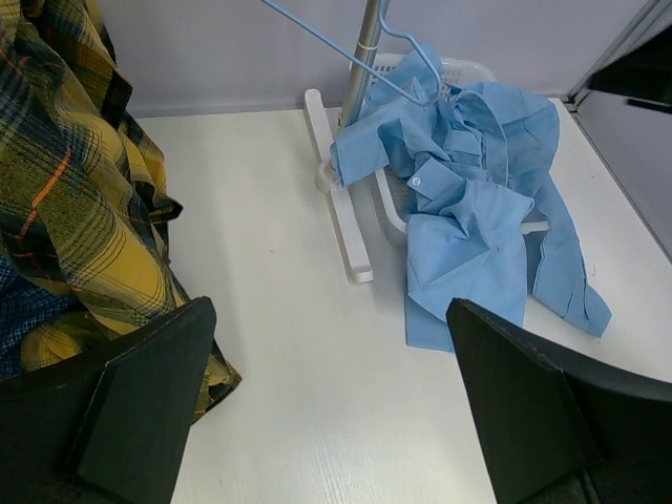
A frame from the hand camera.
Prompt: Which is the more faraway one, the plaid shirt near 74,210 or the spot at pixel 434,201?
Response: spot at pixel 434,201

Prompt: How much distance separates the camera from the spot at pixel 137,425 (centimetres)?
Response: 9.2

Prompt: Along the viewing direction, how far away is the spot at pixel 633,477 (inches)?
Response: 2.4

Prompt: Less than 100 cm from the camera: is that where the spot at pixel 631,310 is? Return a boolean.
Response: True

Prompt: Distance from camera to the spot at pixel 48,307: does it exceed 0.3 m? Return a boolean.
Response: True

